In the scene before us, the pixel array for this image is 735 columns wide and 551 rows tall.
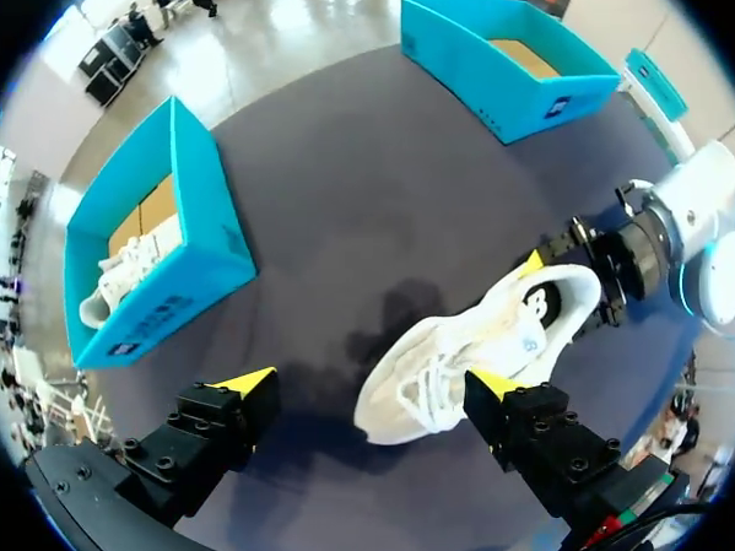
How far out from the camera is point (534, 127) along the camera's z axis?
0.987 feet

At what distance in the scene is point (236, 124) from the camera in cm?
37.7

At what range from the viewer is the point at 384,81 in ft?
1.198

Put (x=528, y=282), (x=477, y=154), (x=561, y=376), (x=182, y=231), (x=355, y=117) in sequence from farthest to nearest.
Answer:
(x=355, y=117) → (x=477, y=154) → (x=561, y=376) → (x=528, y=282) → (x=182, y=231)

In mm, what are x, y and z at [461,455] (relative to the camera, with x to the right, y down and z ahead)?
(121, 235, 262)

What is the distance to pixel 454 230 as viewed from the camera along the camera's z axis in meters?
0.312

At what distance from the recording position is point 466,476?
254 mm

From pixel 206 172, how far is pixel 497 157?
1.360 ft

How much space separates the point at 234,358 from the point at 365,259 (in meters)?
0.222

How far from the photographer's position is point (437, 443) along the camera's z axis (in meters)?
0.269

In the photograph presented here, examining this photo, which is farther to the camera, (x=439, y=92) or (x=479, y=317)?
(x=439, y=92)

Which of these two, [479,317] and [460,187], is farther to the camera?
[460,187]

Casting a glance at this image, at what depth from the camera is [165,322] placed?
0.273 meters

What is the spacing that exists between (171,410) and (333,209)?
42.8 centimetres

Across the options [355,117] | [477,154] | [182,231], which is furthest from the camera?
[355,117]

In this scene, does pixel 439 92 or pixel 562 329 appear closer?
pixel 562 329

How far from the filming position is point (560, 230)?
0.299 m

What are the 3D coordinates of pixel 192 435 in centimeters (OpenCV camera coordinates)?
(-4.8, 4.3, 4.8)

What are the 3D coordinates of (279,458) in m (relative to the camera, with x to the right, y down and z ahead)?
(-0.124, 0.253, 0.279)

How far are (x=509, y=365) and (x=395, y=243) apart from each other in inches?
7.55

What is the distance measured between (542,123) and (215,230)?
49.6cm

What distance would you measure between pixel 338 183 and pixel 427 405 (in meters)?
0.288

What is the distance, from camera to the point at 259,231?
13.12 inches
